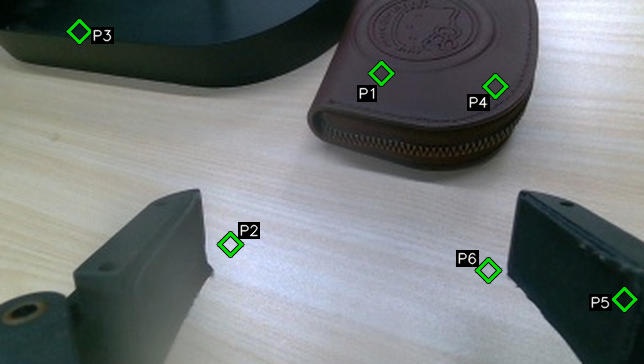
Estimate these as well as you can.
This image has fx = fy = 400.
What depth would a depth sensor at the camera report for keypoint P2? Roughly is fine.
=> 17 cm
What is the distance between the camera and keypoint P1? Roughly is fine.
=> 17 cm
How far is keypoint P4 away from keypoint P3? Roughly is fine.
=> 28 cm
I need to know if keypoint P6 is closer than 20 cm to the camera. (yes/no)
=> yes
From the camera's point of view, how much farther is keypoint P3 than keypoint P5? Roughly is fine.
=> 22 cm
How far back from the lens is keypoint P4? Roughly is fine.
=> 15 cm
